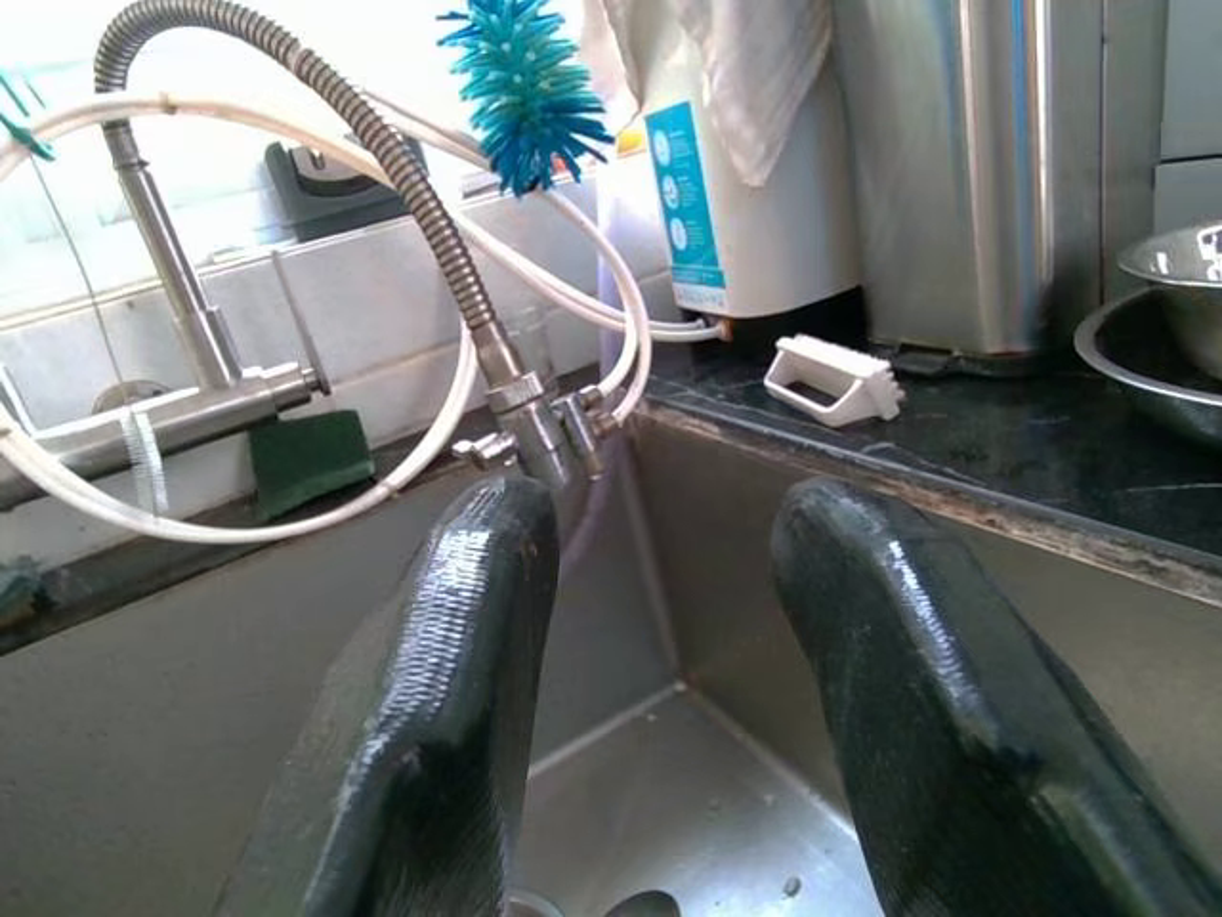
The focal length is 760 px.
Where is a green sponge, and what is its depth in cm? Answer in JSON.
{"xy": [308, 463], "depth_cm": 41.6}
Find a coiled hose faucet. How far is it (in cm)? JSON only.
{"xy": [503, 363], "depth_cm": 31.3}
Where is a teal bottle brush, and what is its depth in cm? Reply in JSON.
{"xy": [520, 86], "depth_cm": 31.1}
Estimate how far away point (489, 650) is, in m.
0.063
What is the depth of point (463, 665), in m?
0.060
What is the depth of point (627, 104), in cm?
44.4
